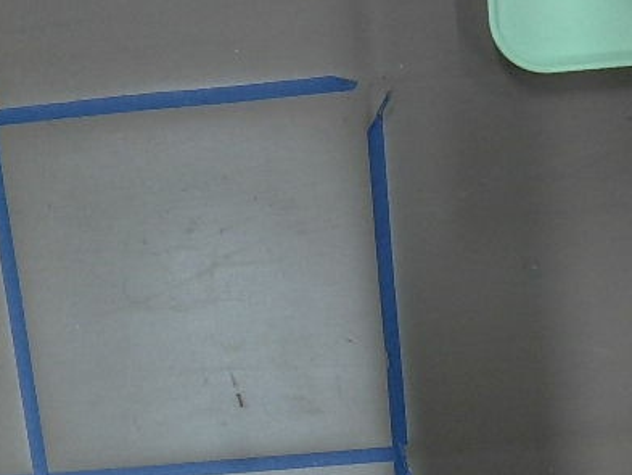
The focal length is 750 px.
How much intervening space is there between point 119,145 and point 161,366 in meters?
0.143

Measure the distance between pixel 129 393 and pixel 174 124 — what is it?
0.580 feet

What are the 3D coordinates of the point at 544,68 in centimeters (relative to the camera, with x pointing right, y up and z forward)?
(13.6, 10.1, 44.6)

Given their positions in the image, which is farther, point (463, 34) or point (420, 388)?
point (420, 388)

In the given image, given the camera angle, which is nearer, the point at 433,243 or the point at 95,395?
the point at 433,243

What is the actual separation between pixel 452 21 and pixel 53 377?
33.9 cm

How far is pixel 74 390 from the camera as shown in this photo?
50.0cm

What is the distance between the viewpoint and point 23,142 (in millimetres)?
479

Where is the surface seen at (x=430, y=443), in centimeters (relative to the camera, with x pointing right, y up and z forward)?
(7.5, -13.5, 48.7)

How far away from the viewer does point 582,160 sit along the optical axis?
45.5 cm

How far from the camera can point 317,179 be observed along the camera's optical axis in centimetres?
46.9

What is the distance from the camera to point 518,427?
48.1 cm

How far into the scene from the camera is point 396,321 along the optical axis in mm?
477

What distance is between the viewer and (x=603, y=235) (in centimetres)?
46.0

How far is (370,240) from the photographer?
1.546ft

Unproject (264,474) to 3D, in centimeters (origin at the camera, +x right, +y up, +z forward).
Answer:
(-3.4, -15.8, 49.8)

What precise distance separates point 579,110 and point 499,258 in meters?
0.102

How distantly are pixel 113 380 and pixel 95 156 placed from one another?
0.145 metres

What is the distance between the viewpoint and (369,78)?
18.03 inches

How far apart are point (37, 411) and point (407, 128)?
0.996ft
